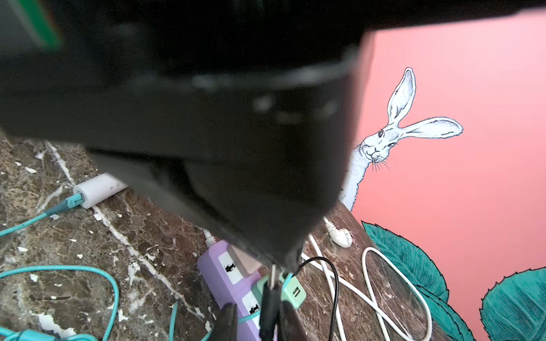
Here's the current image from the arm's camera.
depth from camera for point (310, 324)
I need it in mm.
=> 331
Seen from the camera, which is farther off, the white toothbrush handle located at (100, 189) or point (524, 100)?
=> point (524, 100)
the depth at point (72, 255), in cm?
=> 20.7
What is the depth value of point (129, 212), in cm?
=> 26.4
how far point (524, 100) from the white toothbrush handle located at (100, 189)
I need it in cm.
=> 66.4
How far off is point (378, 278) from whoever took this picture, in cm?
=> 50.9
